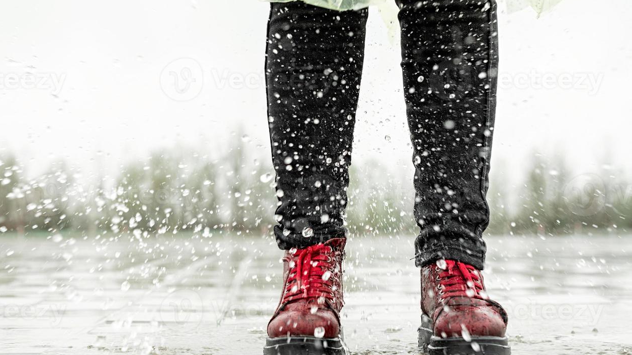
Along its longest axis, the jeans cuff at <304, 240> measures 0.1 metres.
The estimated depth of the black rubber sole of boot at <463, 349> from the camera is 1.3 metres.
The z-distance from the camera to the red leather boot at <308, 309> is 1.4 metres.
